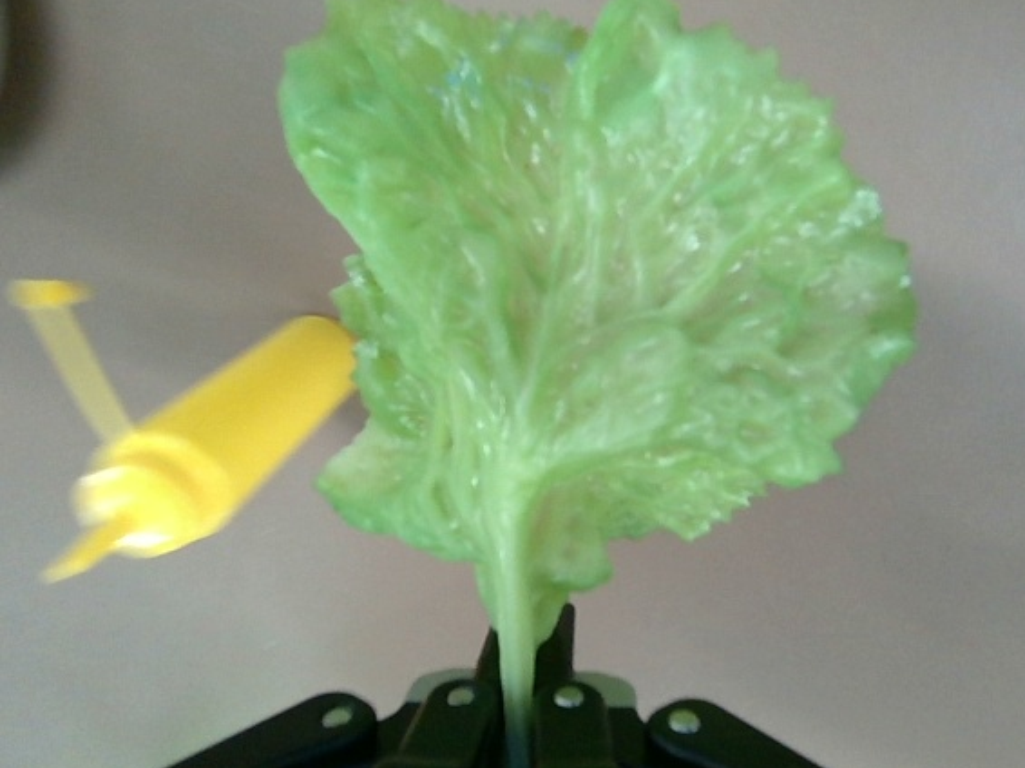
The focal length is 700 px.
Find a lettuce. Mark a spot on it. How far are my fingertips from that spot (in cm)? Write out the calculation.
Where the fingertips would meet: pixel (537, 646), depth ≈ 16.4 cm
Lettuce: pixel (625, 301), depth ≈ 12.0 cm
Ahead = object depth - fingertip depth = 12.0 - 16.4 = -4.4 cm
Right of the fingertips ≈ 1.8 cm
Down from the fingertips ≈ -7.5 cm
Distance = sqrt(ahead^2 + right^2 + down^2) = sqrt((-4.4)^2 + 1.8^2 + (-7.5)^2) = 8.9 cm
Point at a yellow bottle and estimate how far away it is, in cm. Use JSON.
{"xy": [171, 477], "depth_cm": 24.2}
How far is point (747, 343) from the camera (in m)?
0.123
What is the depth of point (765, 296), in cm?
12.2
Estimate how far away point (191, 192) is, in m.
0.343
